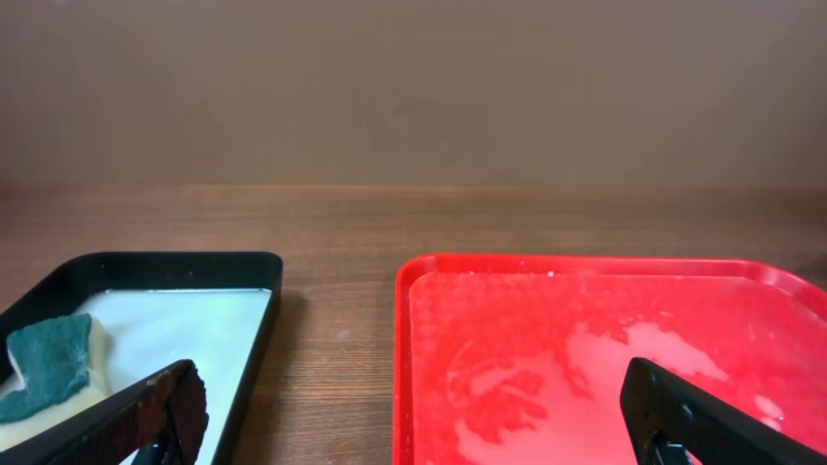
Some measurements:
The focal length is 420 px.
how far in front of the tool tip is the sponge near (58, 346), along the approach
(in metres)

Approximately 0.152 metres

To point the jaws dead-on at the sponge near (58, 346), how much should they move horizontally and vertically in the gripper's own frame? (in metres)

0.245 metres left and 0.125 metres down

